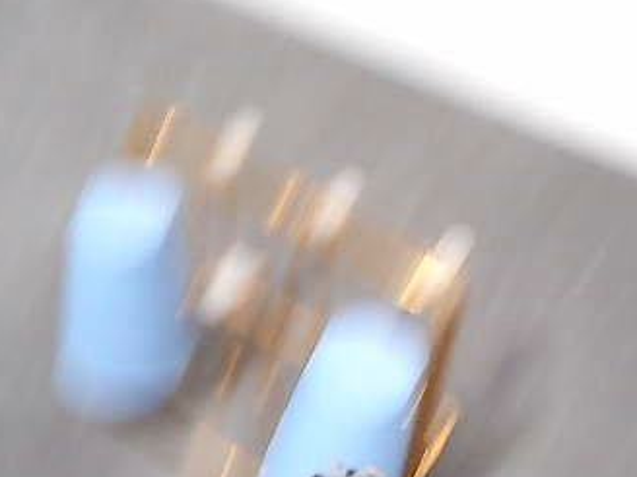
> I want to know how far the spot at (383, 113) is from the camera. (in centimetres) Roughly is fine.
Its depth is about 84 centimetres.
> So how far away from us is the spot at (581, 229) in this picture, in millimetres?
749 millimetres.
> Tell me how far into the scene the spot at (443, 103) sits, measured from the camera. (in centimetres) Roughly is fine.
The spot at (443, 103) sits about 87 centimetres away.
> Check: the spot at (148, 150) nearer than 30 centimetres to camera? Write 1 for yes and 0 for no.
0
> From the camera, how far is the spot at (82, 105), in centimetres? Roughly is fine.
Somewhere near 81 centimetres.
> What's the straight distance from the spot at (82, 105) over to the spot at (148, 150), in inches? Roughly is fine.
Roughly 10 inches.
